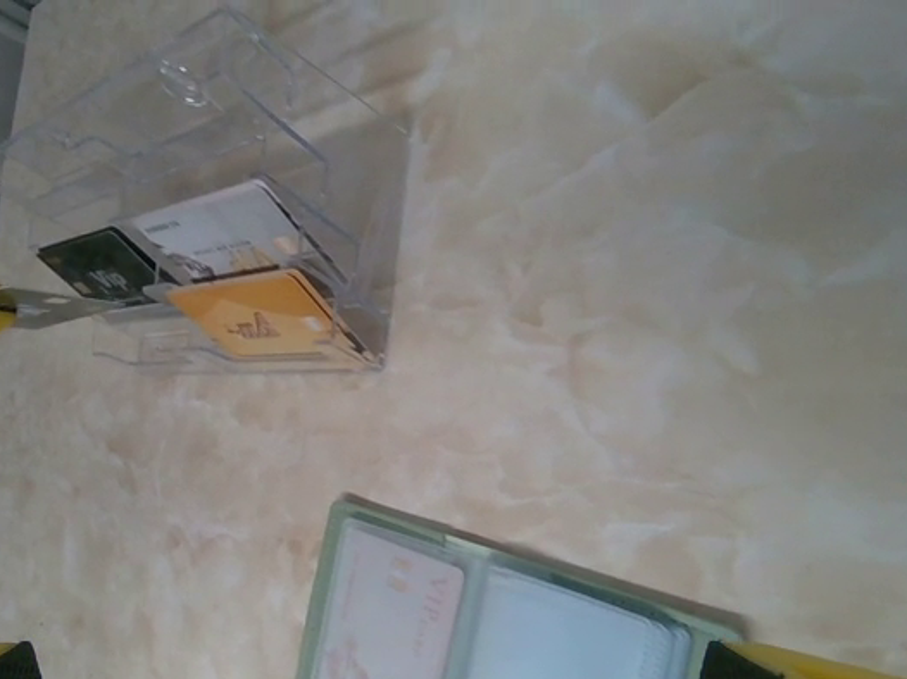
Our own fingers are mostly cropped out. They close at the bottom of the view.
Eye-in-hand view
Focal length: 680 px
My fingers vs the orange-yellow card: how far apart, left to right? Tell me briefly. For the orange-yellow card: 4.2 centimeters left.
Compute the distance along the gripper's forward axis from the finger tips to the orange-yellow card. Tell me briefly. Around 20.5 centimeters to go.
